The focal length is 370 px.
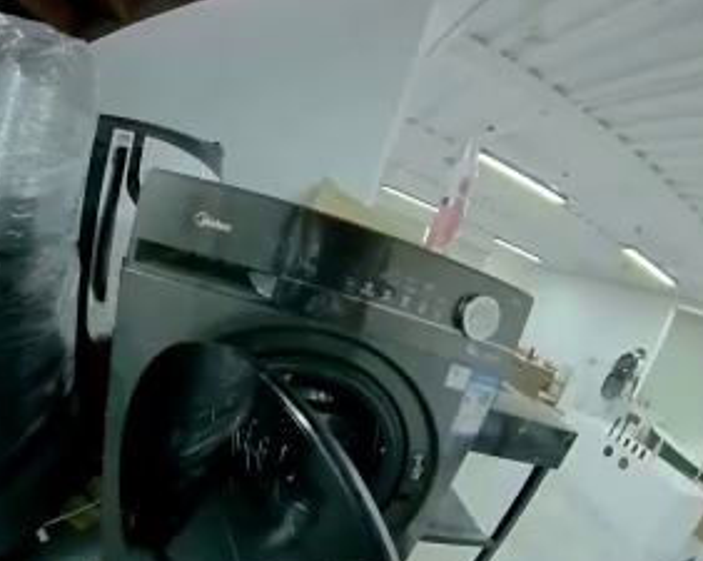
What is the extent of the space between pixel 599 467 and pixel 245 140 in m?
3.662

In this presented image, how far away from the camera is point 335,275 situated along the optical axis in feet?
1.635

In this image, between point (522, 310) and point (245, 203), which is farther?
point (522, 310)

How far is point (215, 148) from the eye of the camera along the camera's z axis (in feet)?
4.662

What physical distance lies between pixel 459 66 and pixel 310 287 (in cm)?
294.5

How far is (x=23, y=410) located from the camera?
1.834ft

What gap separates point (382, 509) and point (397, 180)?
5.387 meters

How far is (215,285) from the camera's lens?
47.2cm

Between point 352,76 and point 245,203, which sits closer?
point 245,203

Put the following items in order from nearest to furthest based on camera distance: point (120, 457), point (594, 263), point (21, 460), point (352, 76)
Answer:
point (120, 457) → point (21, 460) → point (352, 76) → point (594, 263)

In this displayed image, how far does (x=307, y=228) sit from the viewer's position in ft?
1.602

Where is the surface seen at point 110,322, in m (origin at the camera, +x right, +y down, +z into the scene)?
(-0.852, 0.115, 1.186)

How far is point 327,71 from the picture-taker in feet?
5.997

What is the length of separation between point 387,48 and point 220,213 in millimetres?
1838

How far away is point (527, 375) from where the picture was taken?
4.633 meters

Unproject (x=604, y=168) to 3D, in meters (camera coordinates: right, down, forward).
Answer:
(2.386, -1.160, 3.423)

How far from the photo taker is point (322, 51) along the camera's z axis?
1.803 m

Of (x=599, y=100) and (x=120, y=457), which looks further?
(x=599, y=100)

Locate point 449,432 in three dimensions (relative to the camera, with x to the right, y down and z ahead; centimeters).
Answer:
(16.3, 23.5, 56.6)

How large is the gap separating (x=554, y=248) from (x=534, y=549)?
4.907 meters

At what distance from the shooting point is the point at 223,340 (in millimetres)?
478

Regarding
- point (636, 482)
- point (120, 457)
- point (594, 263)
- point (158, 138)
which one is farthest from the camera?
point (594, 263)

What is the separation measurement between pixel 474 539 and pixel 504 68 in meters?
3.027
